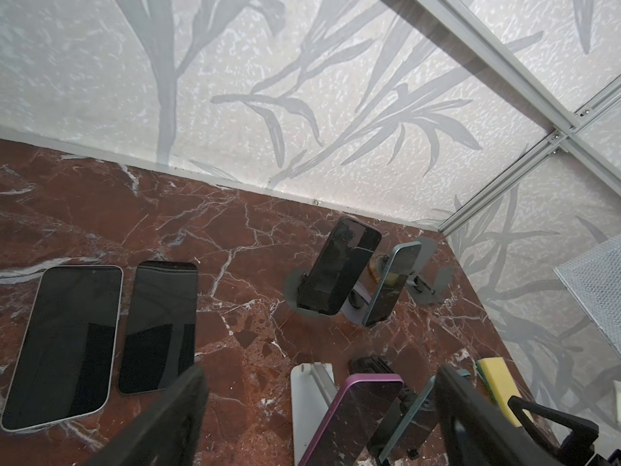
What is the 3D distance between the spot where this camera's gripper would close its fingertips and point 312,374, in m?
0.285

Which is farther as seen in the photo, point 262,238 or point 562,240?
point 562,240

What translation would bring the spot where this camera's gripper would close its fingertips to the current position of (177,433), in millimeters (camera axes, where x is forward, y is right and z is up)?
(-14, -43, -5)

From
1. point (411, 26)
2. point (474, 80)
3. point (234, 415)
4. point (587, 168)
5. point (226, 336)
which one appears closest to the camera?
point (234, 415)

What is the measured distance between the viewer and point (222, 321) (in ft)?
1.185

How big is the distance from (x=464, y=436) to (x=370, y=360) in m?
0.351

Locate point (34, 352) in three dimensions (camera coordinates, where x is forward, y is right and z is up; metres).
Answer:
(0.261, -0.263, -0.106)

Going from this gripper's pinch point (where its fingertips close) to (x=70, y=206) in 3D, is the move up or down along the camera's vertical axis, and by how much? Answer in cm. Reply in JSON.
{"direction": "up", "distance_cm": 8.4}

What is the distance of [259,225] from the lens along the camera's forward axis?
0.487 meters

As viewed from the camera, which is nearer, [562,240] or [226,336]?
[226,336]

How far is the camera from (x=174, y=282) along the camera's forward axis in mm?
352

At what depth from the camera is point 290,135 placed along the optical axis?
50.1 centimetres

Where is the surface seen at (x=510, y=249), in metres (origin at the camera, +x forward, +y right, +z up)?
(0.697, 0.551, -0.041)

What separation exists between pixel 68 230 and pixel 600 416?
3.242 feet

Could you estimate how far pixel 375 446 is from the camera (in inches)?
13.50

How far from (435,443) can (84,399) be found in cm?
46.3

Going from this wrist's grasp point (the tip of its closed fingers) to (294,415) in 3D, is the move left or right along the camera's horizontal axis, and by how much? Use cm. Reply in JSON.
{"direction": "left", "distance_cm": 2.3}

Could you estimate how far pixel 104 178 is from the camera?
40.2 centimetres

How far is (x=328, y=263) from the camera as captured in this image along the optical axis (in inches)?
14.33

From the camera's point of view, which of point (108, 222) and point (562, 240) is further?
point (562, 240)

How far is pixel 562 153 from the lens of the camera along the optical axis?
2.032 ft

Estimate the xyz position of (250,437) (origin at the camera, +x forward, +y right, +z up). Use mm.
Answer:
(303, -69, -219)

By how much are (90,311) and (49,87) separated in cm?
29.8

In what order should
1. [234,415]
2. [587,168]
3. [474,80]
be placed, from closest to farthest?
1. [234,415]
2. [474,80]
3. [587,168]

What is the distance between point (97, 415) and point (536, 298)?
2.818 feet

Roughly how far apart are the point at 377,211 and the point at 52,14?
66.8 centimetres

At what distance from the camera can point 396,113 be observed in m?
0.510
